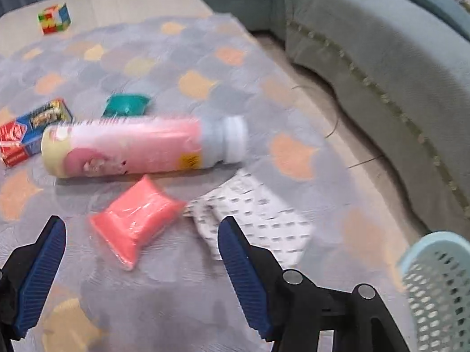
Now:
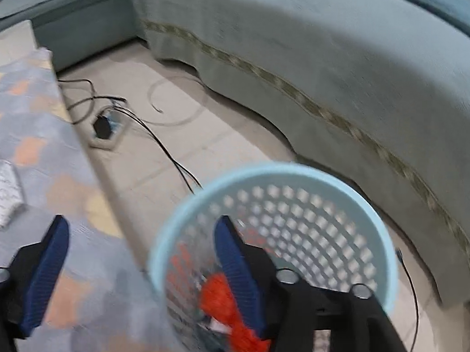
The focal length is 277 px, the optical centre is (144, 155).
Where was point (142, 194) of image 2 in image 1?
hidden
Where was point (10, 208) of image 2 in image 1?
[304, 241]
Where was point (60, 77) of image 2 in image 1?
hidden
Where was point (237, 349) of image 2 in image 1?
out of view
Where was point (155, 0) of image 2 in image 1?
[312, 3]
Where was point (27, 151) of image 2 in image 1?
[292, 155]
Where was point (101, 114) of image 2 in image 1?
hidden
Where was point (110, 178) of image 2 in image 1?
hidden
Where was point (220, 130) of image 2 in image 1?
[349, 160]
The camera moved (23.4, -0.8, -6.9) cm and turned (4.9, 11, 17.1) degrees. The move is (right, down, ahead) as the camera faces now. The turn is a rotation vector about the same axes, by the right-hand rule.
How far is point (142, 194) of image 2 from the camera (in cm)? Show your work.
Match in image 1: hidden, so can't triangulate
Depth by eye ≈ 75.1 cm
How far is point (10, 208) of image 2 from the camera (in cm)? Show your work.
Match in image 1: (304, 241)
Lens distortion: too large to triangulate
Depth by eye ≈ 25.8 cm
